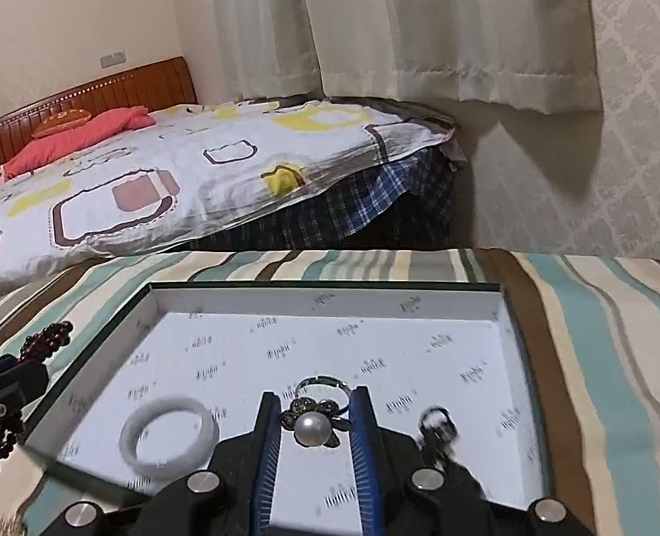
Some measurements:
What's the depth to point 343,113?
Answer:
Depth: 102.9 cm.
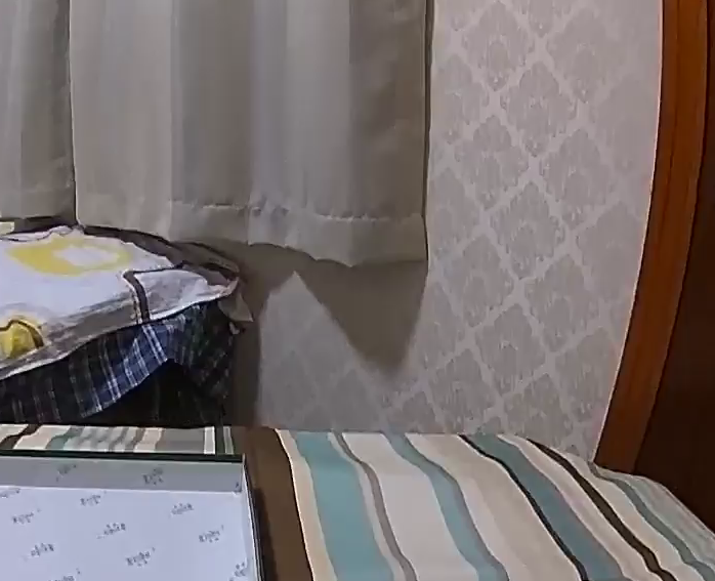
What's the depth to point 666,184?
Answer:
Depth: 78.3 cm.
